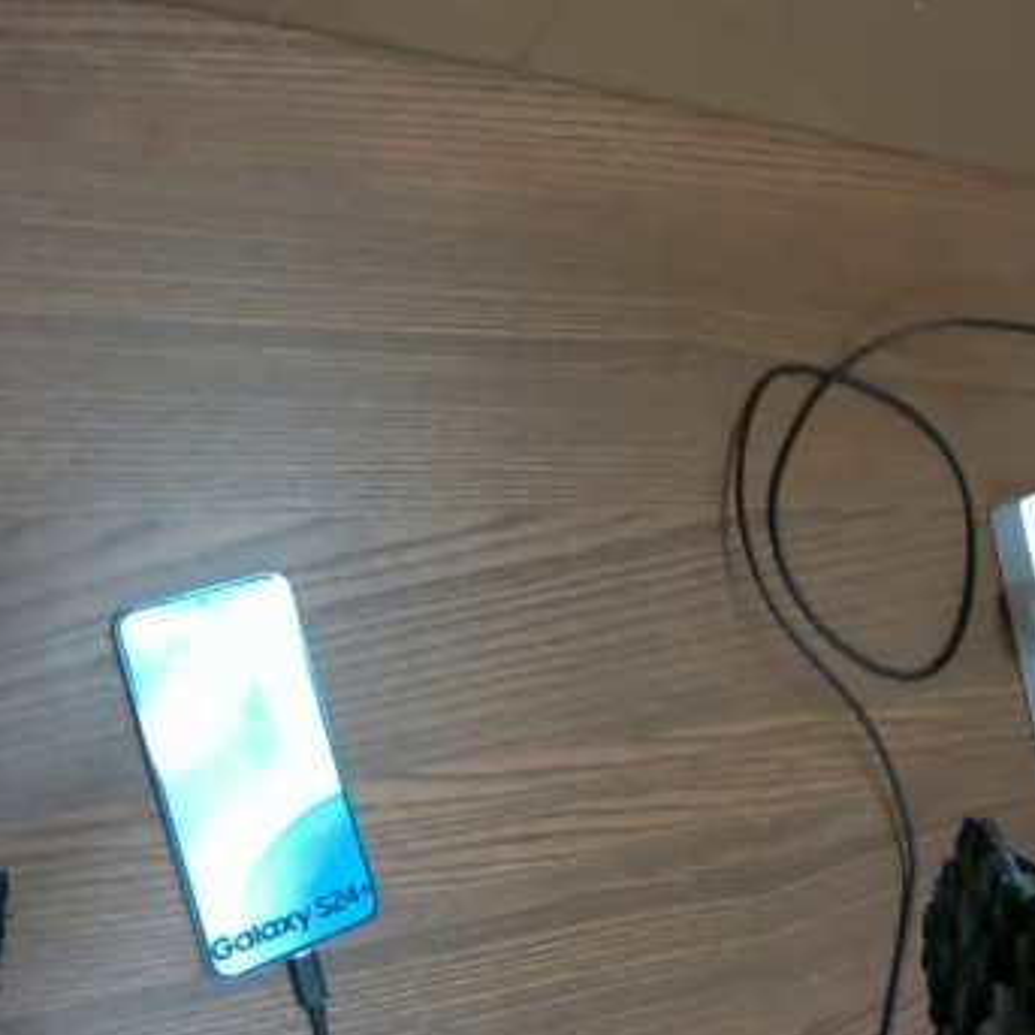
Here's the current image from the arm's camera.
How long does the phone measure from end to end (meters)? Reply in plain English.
Roughly 0.157 meters at its longest.

